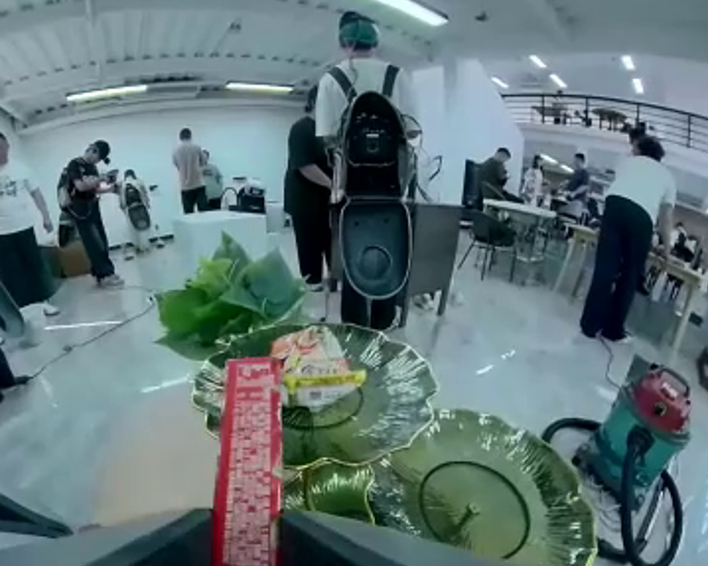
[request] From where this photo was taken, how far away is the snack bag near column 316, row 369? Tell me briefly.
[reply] Maybe 0.18 metres.
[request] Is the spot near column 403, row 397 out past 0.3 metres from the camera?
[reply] No
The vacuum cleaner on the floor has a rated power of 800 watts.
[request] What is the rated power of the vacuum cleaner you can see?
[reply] 800 watts
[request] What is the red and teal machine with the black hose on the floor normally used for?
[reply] It is used for sucking up dust and dirt from floors.
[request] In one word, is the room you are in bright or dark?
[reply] Bright
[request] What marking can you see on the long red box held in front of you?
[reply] Rows of small white print
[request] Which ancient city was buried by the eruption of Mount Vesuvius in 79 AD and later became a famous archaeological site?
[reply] Pompeii was buried by the eruption of Mount Vesuvius in 79 AD.
